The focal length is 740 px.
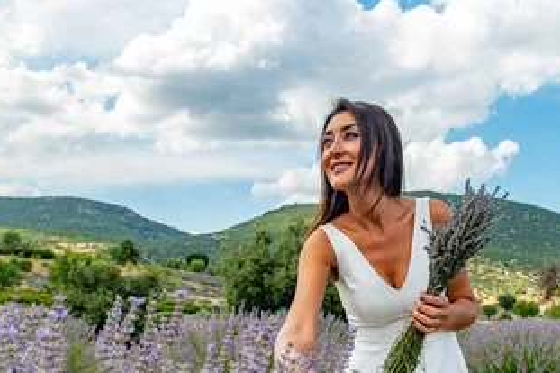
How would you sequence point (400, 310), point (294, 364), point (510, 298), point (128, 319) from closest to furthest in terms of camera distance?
point (294, 364), point (128, 319), point (400, 310), point (510, 298)

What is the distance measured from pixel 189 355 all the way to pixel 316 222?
2974mm

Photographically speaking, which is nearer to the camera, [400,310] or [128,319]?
[128,319]

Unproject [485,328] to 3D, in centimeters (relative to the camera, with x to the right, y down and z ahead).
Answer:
(237, 165, 823)

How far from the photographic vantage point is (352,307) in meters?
2.67

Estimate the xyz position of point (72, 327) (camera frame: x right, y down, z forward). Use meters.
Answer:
(-2.16, 1.49, 8.02)

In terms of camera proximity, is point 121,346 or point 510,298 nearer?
point 121,346

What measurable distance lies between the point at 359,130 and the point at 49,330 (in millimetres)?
1463

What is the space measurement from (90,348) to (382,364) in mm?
5092

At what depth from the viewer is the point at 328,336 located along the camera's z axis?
6.74 metres

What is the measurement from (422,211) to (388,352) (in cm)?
57

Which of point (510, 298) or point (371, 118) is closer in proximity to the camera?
point (371, 118)

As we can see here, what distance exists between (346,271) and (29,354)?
1.19 meters

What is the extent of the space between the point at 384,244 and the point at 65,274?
11593mm

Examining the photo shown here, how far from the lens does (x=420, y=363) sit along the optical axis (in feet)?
8.01

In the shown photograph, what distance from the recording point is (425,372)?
7.98 feet

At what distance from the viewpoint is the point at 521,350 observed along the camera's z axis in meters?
6.65

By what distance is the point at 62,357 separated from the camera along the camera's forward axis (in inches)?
69.8

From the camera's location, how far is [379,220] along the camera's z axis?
9.13ft

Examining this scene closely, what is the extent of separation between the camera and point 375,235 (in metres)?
2.74

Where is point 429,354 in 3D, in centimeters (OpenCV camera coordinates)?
(51, 58, 246)

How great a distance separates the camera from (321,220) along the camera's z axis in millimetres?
2982

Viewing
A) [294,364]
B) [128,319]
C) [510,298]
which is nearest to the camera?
[294,364]
